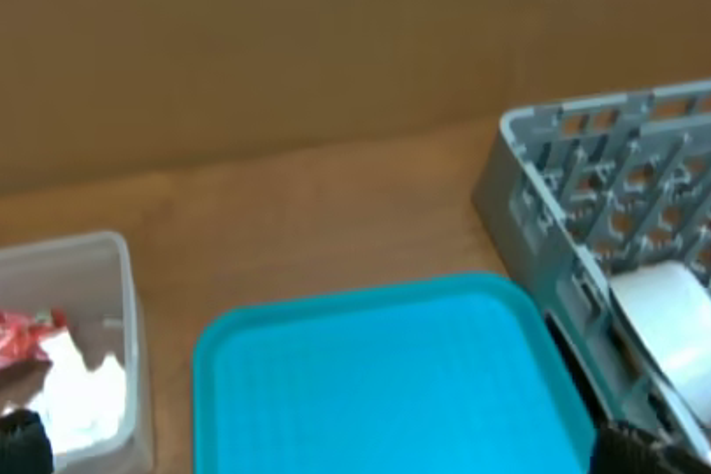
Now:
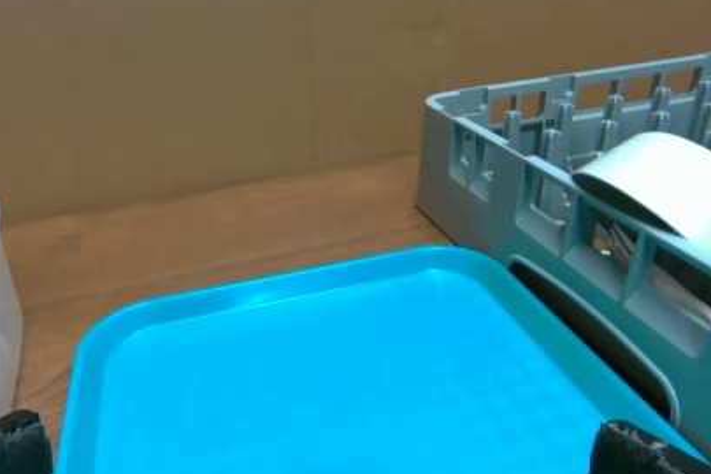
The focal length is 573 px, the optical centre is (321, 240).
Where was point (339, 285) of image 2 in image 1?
[398, 302]
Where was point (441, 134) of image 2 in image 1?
[508, 168]
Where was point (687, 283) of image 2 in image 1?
[663, 418]
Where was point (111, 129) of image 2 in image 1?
[198, 101]
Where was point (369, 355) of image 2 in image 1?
[417, 385]
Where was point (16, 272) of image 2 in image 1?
[126, 245]
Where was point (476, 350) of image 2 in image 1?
[501, 391]
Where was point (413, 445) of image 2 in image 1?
out of view
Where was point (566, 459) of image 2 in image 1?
out of view
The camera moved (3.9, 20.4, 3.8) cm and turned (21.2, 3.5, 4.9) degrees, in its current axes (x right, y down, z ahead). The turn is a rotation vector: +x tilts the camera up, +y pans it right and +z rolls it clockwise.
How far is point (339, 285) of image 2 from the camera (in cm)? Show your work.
In image 1: (398, 302)
Lens distortion: small
With the camera's turn undone = (398, 302) rotated by (-21.2, -3.5, -4.9) degrees = (384, 529)
Shift in y = 529 - 285 = 244 px
Pixels from centre = 529 - 240 = 289 px
Depth = (focal length * move down - pixels from centre * move ahead) / shift = (573 * 20.4 - 289 * 3.8) / 244 = (11689.2 - 1098.2) / 244 = 10591 / 244 = 43.4 cm
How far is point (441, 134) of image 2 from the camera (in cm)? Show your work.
In image 1: (508, 168)
Lens distortion: small
With the camera's turn undone = (508, 168) rotated by (-21.2, -3.5, -4.9) degrees = (475, 368)
Shift in y = 368 - 134 = 234 px
Pixels from centre = 368 - 240 = 128 px
Depth = (focal length * move down - pixels from centre * move ahead) / shift = (573 * 20.4 - 128 * 3.8) / 234 = (11689.2 - 486.4) / 234 = 11202.8 / 234 = 47.9 cm
